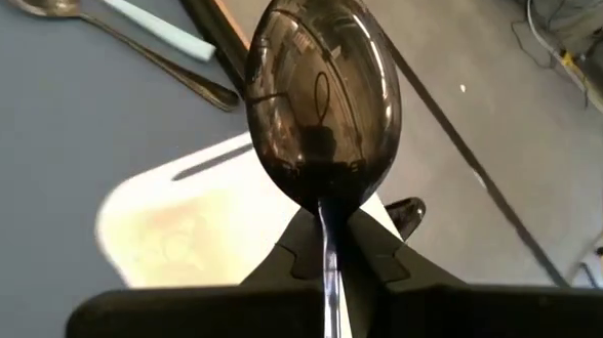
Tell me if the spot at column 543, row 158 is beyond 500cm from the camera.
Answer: no
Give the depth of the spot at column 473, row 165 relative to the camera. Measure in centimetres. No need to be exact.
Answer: The camera is 162cm from the spot at column 473, row 165.
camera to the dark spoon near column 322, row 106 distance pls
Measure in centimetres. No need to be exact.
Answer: Roughly 9cm.
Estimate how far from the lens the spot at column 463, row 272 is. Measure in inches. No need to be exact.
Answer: About 55in.
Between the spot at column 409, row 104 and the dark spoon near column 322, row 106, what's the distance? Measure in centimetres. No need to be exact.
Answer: approx 160cm
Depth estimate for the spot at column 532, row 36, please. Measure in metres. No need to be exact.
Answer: 2.23m.
